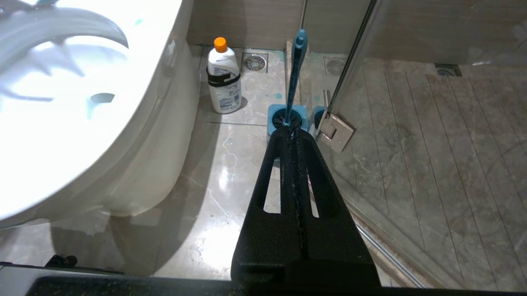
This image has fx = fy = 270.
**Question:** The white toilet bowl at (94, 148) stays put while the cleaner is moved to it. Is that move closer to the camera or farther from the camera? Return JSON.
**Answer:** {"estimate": "closer"}

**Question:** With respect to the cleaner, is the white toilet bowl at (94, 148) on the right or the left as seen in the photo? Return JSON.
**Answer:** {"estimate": "left"}

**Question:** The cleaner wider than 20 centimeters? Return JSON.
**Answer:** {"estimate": false}

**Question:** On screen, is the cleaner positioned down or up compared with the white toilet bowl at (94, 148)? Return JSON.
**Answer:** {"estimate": "up"}

